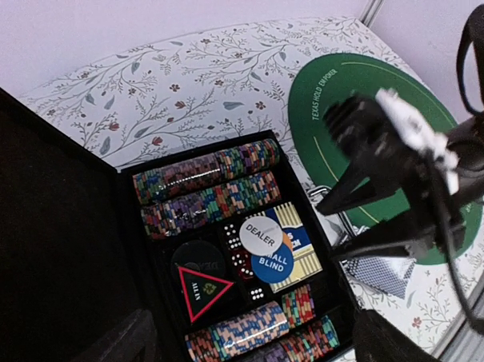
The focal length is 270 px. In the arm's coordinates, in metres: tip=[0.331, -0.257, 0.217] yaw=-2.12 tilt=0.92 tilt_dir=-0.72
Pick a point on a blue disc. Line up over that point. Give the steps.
Blue disc: pixel (273, 269)
Going straight down, the gripper lands at: (214, 317)
Gap right in the image ≈ 0.060 m
Gap up in the image ≈ 0.053 m
Image right, in the arm's axes = (cos(yaw), sin(yaw)) = (cos(-2.12), sin(-2.12)) = (-0.522, -0.853)
Image up, in the arm's axes = (-sin(yaw), cos(yaw)) = (0.853, -0.522)
Move = gap right * image right + gap up * image up = 0.060 * (-0.522, -0.853) + 0.053 * (0.853, -0.522) = (0.014, -0.079) m
Goal = tip + move = (0.331, -0.257) + (0.014, -0.079) = (0.345, -0.336) m
Distance to move = sqrt(0.014^2 + (-0.079)^2) = 0.080 m
Lined up before moving (within 0.02 m)? 0.080 >= 0.02, so no
